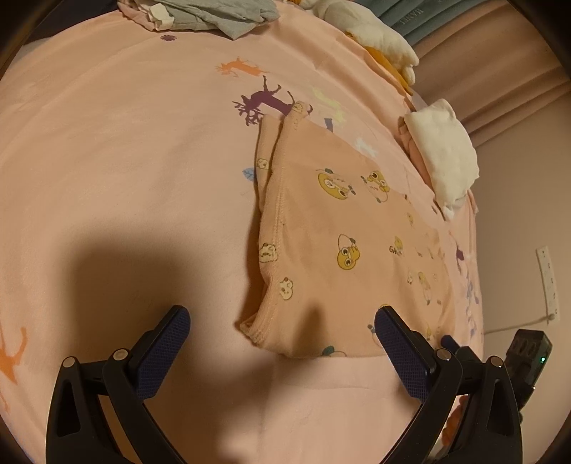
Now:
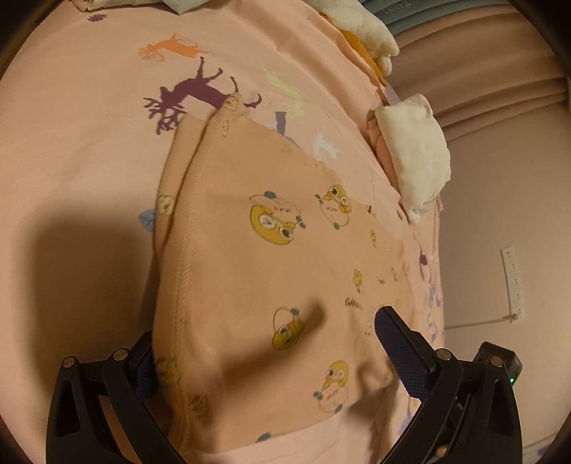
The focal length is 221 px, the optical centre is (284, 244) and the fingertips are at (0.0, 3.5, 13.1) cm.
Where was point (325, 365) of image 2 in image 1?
[376, 302]
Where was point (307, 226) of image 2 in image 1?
[356, 194]
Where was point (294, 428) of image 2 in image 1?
[352, 353]
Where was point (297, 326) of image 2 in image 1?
[354, 252]
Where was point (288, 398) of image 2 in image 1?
[348, 319]
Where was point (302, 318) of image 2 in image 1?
[358, 247]
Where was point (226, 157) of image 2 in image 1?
[298, 142]
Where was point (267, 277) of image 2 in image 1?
[333, 214]
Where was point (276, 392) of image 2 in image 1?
[339, 307]
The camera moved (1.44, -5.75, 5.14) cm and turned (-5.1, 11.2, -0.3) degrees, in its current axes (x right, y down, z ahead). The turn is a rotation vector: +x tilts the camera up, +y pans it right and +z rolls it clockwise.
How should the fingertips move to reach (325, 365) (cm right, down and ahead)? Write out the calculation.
Match in image 1: (376, 302)
Lens distortion: too large to triangulate
Depth: about 15.2 cm
Right of the camera: about 3.2 cm
Down from the camera: about 9.4 cm
Offset = (right, down, depth) - fingertips = (3.2, 9.4, 15.2) - (0.0, 3.5, 13.1) = (3.2, 5.9, 2.1) cm
Would closing now pinch that exact spot? no
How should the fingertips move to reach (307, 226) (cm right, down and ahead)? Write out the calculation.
Match in image 1: (356, 194)
Lens distortion: too large to triangulate
Depth: about 16.9 cm
Right of the camera = (x - centre x) * depth / focal length = (307 - 284) * 16.9 / 221 = 1.8 cm
Down from the camera = (y - centre y) * depth / focal length = (226 - 244) * 16.9 / 221 = -1.4 cm
Offset = (right, down, depth) - fingertips = (1.8, -1.4, 16.9) - (0.0, 3.5, 13.1) = (1.8, -4.9, 3.8) cm
Would closing now pinch that exact spot? no
